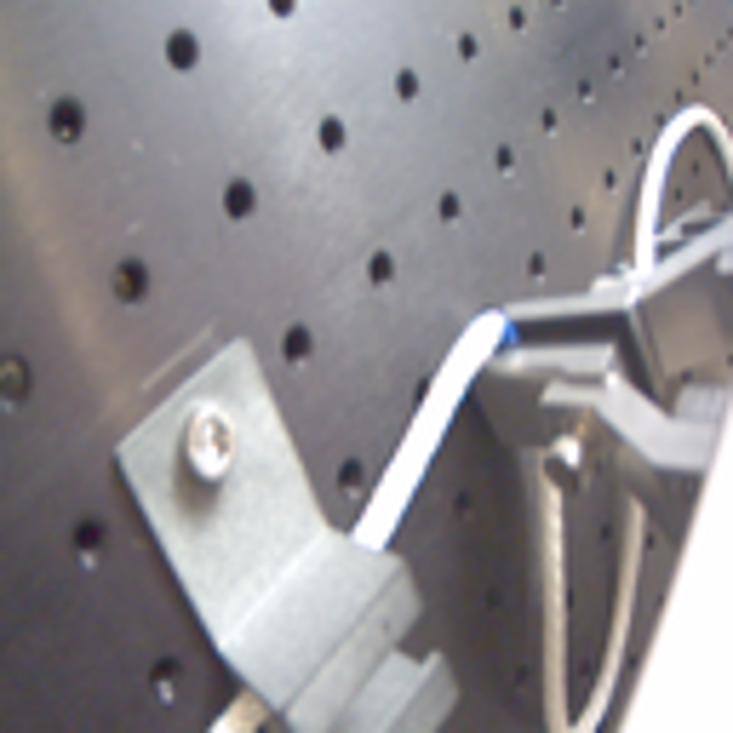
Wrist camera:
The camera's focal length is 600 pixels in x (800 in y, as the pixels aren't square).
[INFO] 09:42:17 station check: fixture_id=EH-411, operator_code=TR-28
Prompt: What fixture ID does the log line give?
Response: The fixture ID in the log line is EH-411.

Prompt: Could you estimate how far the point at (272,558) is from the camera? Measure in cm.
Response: 11.3

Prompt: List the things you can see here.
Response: Perforated metal surface, grey bracket, screw, white cable, grey fixture, looped cables

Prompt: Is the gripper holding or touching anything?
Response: Nothing that can be seen

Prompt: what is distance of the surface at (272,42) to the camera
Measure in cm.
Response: 11.6

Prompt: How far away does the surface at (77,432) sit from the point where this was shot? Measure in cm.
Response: 9.4

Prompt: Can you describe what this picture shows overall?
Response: A dark metal surface covered in rows of small holes fills most of the view, with a bent grey metal bracket screwed onto it. A white cable or tube runs from the bracket to a darker grey fixture on the right, and more pale cables loop around it. The picture is blurry, and a plain white shape cuts across the lower right corner.

